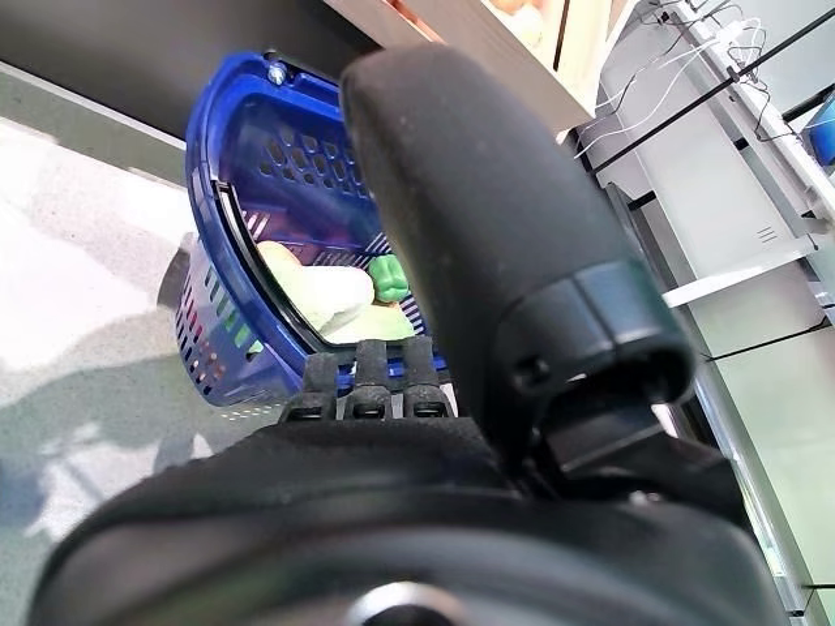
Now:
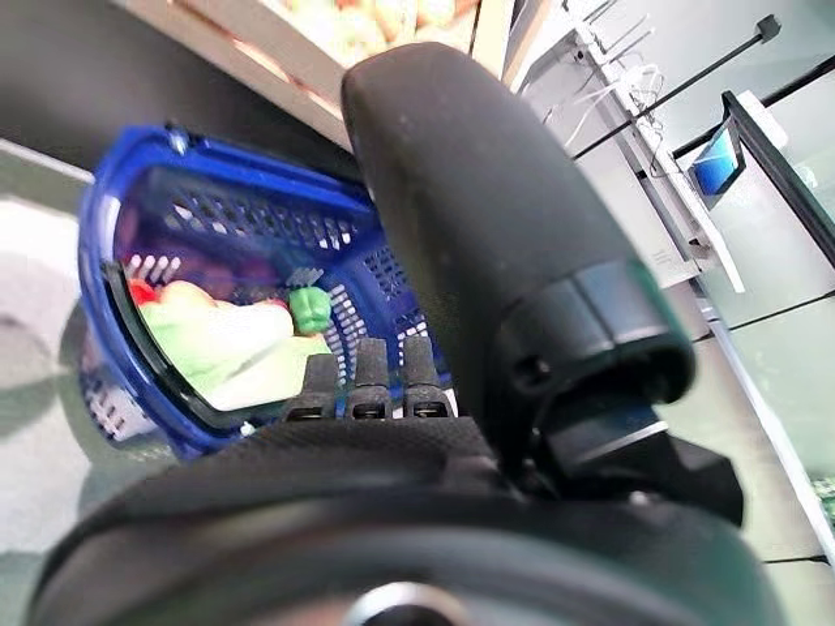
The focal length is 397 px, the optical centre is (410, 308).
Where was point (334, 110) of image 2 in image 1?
[433, 38]
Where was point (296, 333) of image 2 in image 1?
[376, 300]
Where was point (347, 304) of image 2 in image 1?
hidden
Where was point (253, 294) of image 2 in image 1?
[334, 259]
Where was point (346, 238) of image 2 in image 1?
hidden
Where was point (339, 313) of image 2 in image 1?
hidden
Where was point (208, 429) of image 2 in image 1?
hidden
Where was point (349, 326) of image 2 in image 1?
hidden
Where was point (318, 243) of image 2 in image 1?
hidden
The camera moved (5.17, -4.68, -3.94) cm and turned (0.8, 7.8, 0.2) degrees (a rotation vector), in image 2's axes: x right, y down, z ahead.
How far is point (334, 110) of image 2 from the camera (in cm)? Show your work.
In image 1: (433, 38)
Lens distortion: small
Without the rotation = (433, 38) rotated by (-0.8, -7.8, -0.2) degrees = (378, 46)
Parallax in y = 46 − 110 = -64 px
Pixels from centre = 46 − 308 = -262 px
Depth = (focal length × move down − pixels from centre × move ahead) ÷ parallax = (397 × (-4.68) − (-262) × (-3.94)) ÷ (-64) = (-1857.96 − 1032.28) ÷ (-64) = -2890.24 ÷ (-64) = 45.2 cm
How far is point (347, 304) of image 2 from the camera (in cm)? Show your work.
In image 1: hidden, so can't triangulate
Depth by eye ≈ 75.3 cm
